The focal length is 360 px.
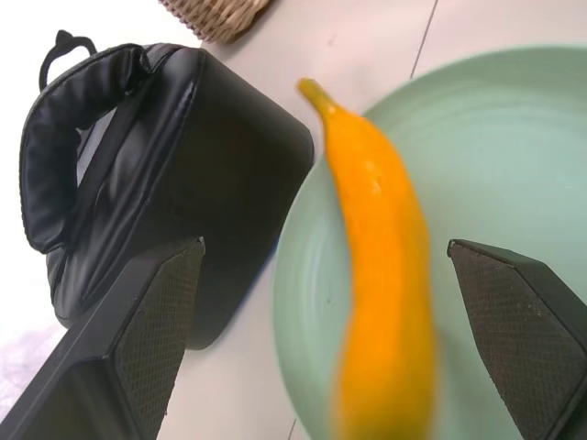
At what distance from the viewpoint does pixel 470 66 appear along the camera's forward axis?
169mm

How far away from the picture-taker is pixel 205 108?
8.33 inches

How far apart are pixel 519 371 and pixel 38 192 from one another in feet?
0.89

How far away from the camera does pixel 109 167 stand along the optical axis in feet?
0.78

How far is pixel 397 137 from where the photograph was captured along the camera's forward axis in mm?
200

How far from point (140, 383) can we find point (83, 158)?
0.822 ft

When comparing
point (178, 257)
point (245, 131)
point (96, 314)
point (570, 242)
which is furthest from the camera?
point (245, 131)

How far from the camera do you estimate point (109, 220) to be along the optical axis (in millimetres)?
219

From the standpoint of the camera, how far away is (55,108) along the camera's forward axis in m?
0.22

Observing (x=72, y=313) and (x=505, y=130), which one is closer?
(x=505, y=130)

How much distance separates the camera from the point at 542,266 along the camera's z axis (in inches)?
2.92

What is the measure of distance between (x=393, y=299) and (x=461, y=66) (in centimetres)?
11.7

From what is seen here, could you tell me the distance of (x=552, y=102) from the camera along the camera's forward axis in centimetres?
14.8

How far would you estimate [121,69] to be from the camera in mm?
237

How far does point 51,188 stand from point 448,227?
24.4 cm

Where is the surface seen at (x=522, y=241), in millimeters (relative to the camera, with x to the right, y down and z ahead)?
(90, 8, 141)

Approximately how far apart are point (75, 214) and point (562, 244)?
0.28m

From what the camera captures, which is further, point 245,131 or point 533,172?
point 245,131

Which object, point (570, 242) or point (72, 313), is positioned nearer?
point (570, 242)

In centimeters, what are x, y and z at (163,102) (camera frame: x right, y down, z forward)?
(-7.7, -7.1, 21.3)

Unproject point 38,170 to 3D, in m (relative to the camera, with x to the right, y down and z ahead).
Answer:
(-0.163, -0.033, 0.230)

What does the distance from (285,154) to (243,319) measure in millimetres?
125

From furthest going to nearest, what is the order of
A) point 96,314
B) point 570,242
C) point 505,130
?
point 505,130 → point 570,242 → point 96,314
